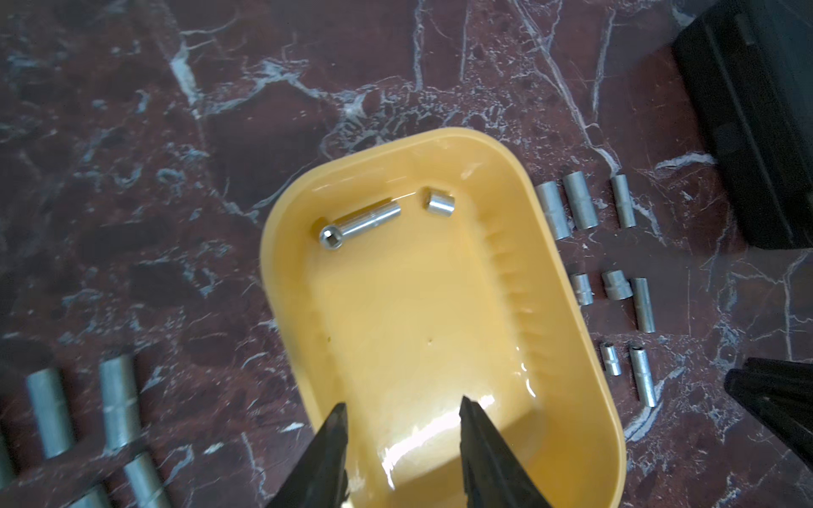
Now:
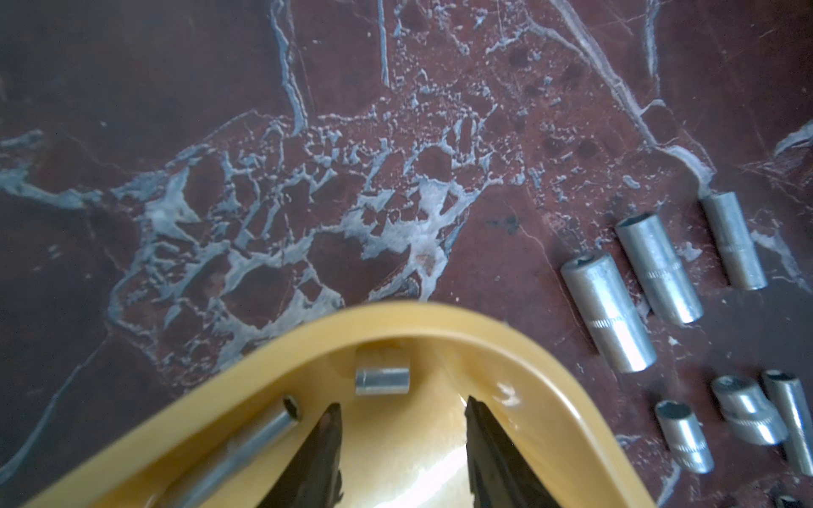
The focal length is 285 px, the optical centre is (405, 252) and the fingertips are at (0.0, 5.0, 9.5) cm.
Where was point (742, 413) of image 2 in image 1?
[612, 283]
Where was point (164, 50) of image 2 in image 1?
[364, 39]
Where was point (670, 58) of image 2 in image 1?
[604, 105]
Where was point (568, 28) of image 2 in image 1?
[554, 77]
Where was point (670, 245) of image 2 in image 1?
[588, 190]
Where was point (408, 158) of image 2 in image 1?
[465, 117]
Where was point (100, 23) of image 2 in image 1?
[341, 20]
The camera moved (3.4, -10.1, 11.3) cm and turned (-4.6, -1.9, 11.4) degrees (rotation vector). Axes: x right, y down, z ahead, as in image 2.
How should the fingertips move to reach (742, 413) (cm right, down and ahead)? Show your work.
Match in image 1: (612, 283)
Lens distortion: small
Corrected for the turn = (612, 283) rotated by (4.6, 1.9, -11.4) degrees = (627, 217)
Disparity in y = 217 − 413 = -196 px
Pixels from centre = 217 − 252 = -35 px
Depth = (focal length × move down − pixels from centre × move ahead) ÷ disparity = (285 × (-10.1) − (-35) × 11.3) ÷ (-196) = (-2878.5 − (-395.5)) ÷ (-196) = -2483 ÷ (-196) = 12.7 cm
Right of the camera ≈ 15.1 cm
Down from the camera ≈ 6.7 cm
From the fingertips = (right, down, depth) − fingertips = (15.1, 6.7, 12.7) − (0.0, 5.0, 9.5) = (15.1, 1.7, 3.2) cm
Is that point where the fingertips would close? no
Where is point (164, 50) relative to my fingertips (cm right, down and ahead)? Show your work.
Match in image 1: (364, 39)
Lens distortion: small
Corrected for the turn = (364, 39) rotated by (4.6, 1.9, -11.4) degrees = (325, 15)
Disparity in x = 325 − 164 = 161 px
Pixels from centre = 325 − 405 = -80 px
Depth = (focal length × move right − pixels from centre × move ahead) ÷ disparity = (285 × 3.4 − (-80) × 11.3) ÷ 161 = (969 − (-904)) ÷ 161 = 1873 ÷ 161 = 11.6 cm
Right of the camera ≈ -9.9 cm
Down from the camera ≈ -7.8 cm
From the fingertips = (right, down, depth) − fingertips = (-9.9, -7.8, 11.6) − (0.0, 5.0, 9.5) = (-9.9, -12.8, 2.1) cm
Is that point where the fingertips would close? no
